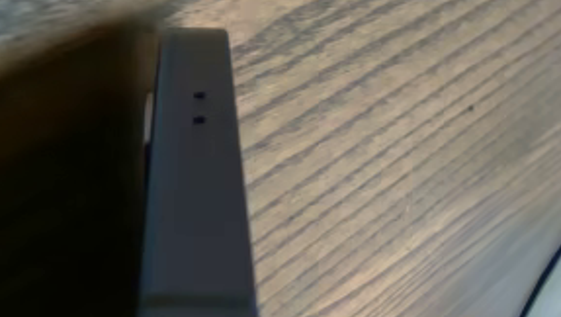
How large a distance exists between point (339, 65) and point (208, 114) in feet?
0.170

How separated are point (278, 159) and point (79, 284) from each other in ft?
0.143

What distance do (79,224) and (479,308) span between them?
10.34 inches

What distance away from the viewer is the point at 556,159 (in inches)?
11.71

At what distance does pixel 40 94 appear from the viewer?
0.070 m

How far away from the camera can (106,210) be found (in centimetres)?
8.7

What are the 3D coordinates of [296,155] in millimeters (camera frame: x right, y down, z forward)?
(2, -1, 121)

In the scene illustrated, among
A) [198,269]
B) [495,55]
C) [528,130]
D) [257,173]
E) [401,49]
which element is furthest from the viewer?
[528,130]

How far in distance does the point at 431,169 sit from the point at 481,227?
0.080 meters

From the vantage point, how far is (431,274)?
225 millimetres

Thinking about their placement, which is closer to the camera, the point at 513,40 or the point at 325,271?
the point at 325,271

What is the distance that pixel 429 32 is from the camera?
5.62 inches

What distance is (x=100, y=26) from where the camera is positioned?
0.073m

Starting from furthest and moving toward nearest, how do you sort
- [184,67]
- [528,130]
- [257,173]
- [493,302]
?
[493,302] → [528,130] → [257,173] → [184,67]

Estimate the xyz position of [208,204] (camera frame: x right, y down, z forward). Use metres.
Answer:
(-0.007, 0.005, 0.063)

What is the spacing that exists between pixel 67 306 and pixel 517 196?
22.0 centimetres

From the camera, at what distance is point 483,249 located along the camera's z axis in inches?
10.49

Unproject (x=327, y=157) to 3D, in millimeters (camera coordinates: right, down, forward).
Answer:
(9, 0, 130)

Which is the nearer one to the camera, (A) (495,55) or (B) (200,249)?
(B) (200,249)

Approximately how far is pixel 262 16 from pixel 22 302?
5.3 centimetres

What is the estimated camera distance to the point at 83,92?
0.247 feet

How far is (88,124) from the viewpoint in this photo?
3.07 inches

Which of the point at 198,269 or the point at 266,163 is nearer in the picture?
the point at 198,269
